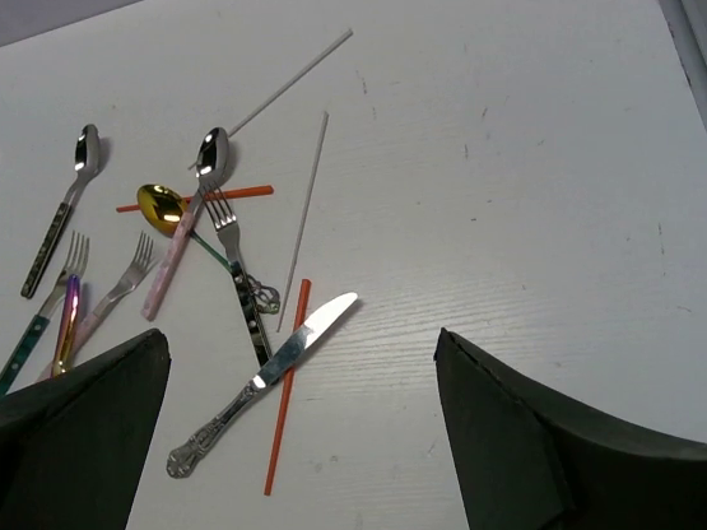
How far across, left or right, is the silver knife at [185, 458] from the jaws? Left 11.7 cm.
Along the approach direction, how far is the silver knife past the fingertips? Approximately 7.9 cm.
